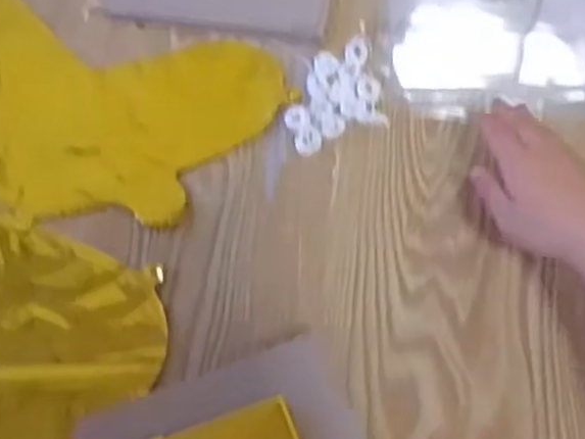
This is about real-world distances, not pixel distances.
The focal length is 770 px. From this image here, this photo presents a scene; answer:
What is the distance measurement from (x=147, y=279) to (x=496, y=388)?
26.7cm

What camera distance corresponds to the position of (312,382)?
510mm

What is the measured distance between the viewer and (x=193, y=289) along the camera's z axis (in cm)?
57.3

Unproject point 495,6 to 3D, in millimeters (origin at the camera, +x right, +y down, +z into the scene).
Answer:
(179, -185, 684)

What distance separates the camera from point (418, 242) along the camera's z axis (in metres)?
0.588

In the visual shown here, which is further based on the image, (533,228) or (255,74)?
(255,74)

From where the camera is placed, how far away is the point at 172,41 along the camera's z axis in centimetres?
69.2

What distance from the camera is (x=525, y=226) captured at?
50.6 cm

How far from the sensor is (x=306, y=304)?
1.858 ft

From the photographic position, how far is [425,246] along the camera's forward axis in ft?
1.924

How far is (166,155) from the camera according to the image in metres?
0.626

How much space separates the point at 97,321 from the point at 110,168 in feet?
0.427

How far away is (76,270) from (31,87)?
18.7 cm

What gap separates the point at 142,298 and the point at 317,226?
0.143 metres

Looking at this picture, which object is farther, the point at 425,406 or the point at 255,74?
the point at 255,74

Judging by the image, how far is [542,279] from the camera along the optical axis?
571mm

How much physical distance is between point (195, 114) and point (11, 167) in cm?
15.3

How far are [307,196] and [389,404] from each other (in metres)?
0.175

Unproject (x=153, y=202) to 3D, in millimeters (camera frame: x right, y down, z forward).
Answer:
(-108, -12, 606)

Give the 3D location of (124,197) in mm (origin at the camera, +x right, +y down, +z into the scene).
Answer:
(-132, -16, 610)
